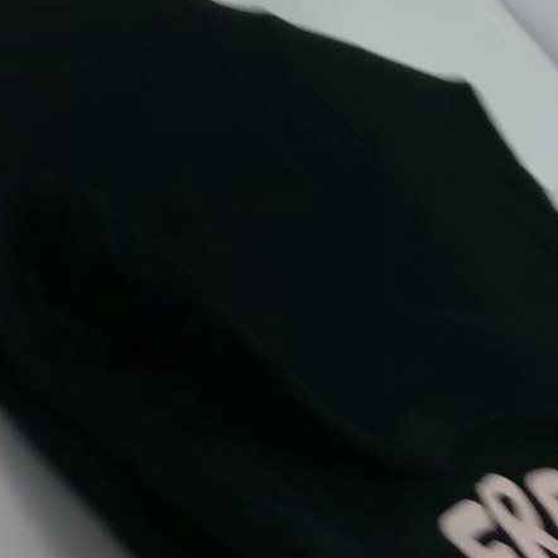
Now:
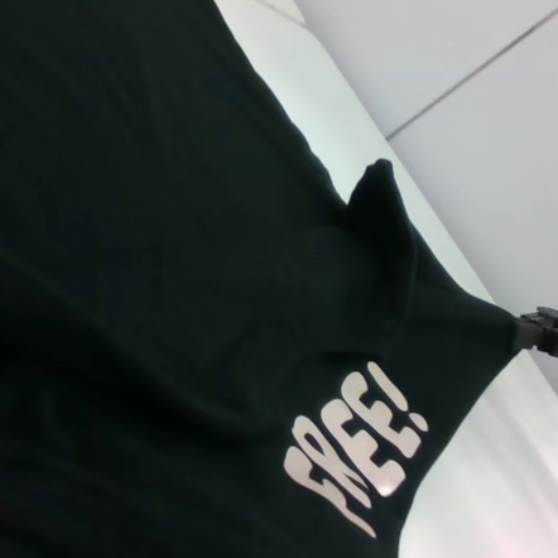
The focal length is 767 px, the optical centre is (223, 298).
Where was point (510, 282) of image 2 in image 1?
out of view
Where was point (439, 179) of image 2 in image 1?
out of view
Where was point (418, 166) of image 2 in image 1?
out of view
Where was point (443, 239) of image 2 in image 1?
out of view
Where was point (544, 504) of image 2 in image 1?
out of view
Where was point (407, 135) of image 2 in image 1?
out of view
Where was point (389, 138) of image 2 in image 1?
out of view
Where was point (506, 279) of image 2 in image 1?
out of view
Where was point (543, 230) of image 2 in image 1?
out of view
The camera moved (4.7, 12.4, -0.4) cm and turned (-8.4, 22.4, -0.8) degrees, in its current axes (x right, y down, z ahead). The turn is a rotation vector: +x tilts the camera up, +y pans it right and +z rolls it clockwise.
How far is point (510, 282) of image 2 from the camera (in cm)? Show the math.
Same point in image 1: out of view, so can't triangulate
Depth by eye ~ 89.8 cm
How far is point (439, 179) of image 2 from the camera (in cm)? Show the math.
Same point in image 1: out of view, so can't triangulate
Depth by eye ~ 92.6 cm
